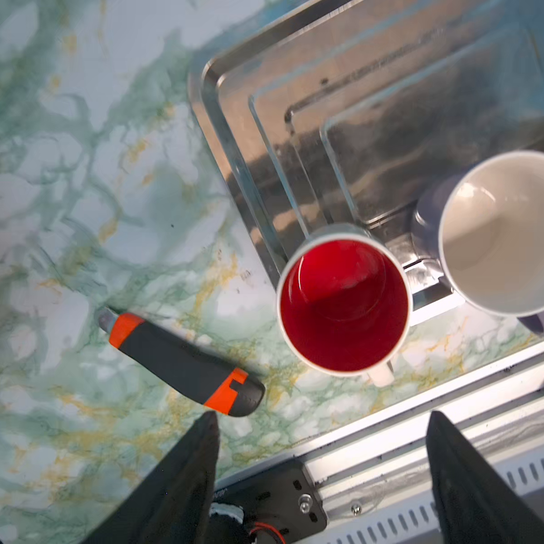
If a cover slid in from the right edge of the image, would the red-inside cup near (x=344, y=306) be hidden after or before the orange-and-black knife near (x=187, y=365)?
Before
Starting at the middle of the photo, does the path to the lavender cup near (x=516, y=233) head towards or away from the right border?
Towards
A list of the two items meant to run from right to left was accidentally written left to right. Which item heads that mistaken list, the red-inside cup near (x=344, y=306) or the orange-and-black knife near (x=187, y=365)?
The orange-and-black knife
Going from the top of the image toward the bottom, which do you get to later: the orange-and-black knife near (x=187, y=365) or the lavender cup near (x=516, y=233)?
The orange-and-black knife
